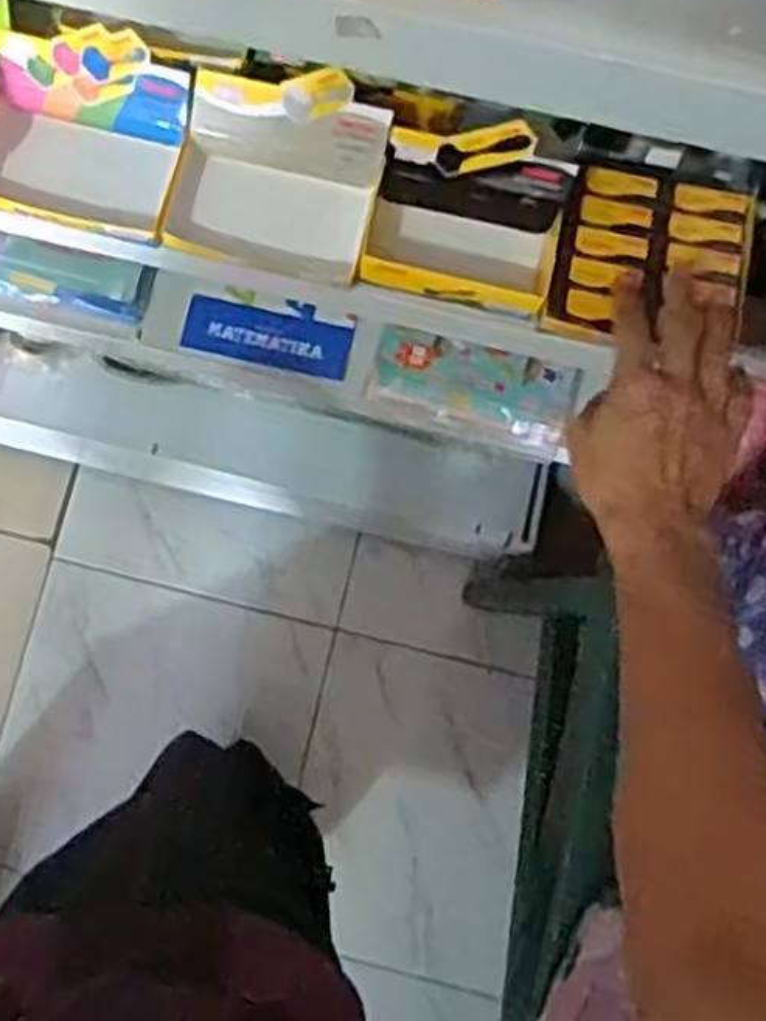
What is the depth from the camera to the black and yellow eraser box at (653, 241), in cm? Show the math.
Edge pixels: (555, 248), (750, 248)
Real size across the view: about 13.2 cm
Apparent size = 750 - 555 = 195 px
Focal length: about 1020 px
Distance = focal length * real size / apparent size = 1020 * 13.2 / 195 = 69.0 cm
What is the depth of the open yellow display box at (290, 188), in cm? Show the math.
Edge pixels: (332, 68), (282, 273)
Real size across the view: about 14.5 cm
Apparent size = sqrt((332 - 282)^2 + (273 - 68)^2) = 211 px
Distance = focal length * real size / apparent size = 1020 * 14.5 / 211 = 70.1 cm
